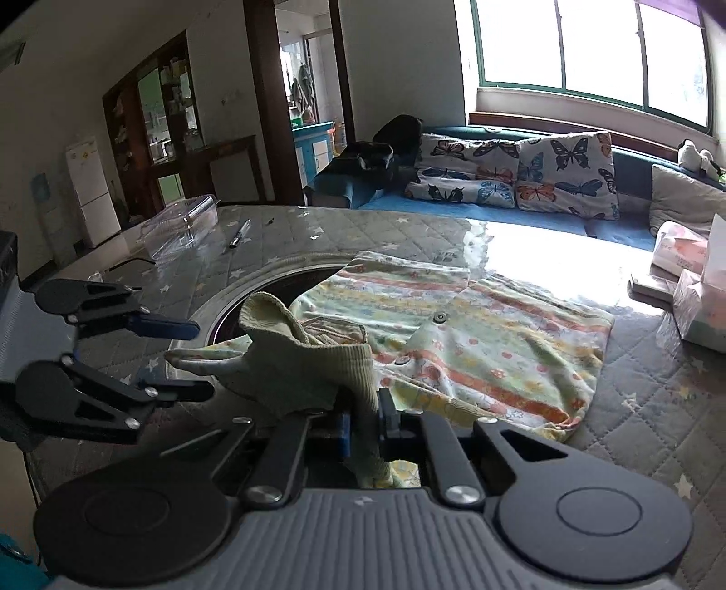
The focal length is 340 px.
Q: When you look at this photo, can you tell me which of the two, the round dark inset at (302, 283) or the point at (184, 411), is positioned farther away from the camera that took it? Answer in a sentence.
A: Comparing the point at (184, 411) and the round dark inset at (302, 283), the more distant object is the round dark inset at (302, 283).
Q: How much distance separates the camera from the point at (169, 128)? Answer in a sentence.
A: The distance from the camera to the point at (169, 128) is 270.2 centimetres.
Q: How much distance separates the camera from the point at (475, 248)? Answer in a sentence.
A: The picture puts the point at (475, 248) at a depth of 45.9 centimetres.
